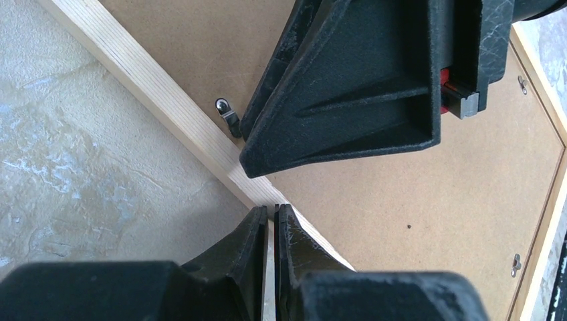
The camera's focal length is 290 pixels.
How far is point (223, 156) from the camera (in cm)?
14.2
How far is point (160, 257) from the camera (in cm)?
14.1
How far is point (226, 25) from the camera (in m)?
0.156
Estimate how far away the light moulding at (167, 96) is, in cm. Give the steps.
Physical size ≈ 1.7 cm
Opposite edges: (153, 113), (178, 86)
Size in the image = sqrt((178 - 153)^2 + (113 - 86)^2) = 37 px
Distance from the camera = focal length * physical size / size in the image = 290 * 1.7 / 37 = 13.3 cm
